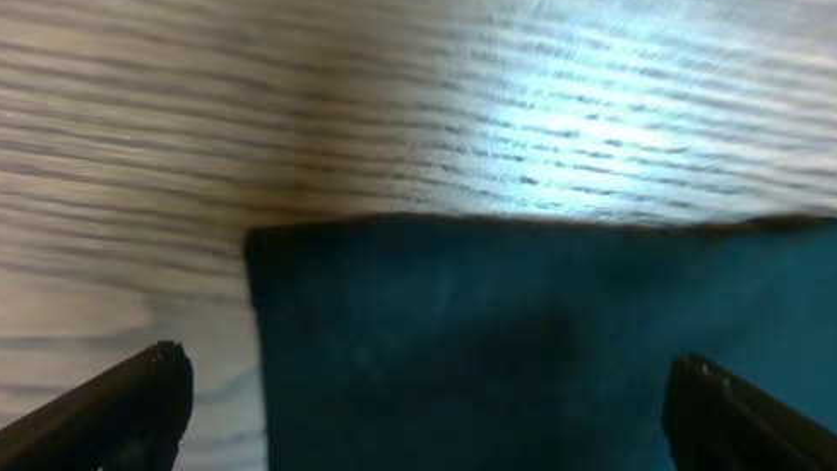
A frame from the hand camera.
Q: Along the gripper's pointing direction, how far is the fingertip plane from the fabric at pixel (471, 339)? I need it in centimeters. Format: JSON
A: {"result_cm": 3.0}
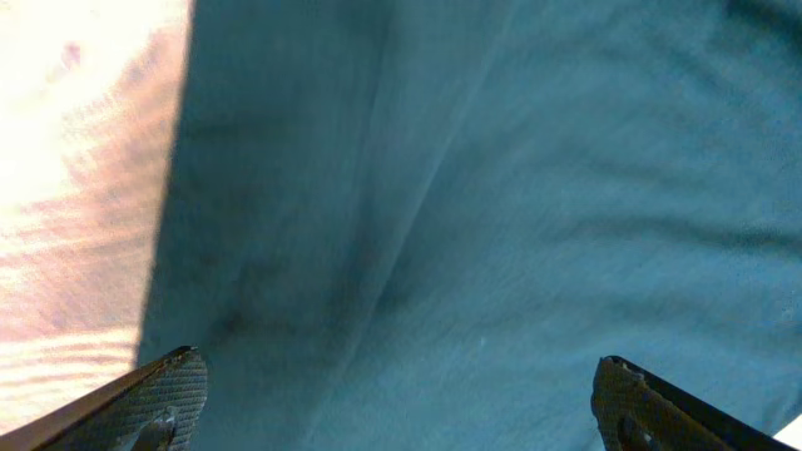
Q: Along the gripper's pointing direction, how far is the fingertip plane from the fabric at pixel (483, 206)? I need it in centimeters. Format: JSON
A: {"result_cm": 10.9}
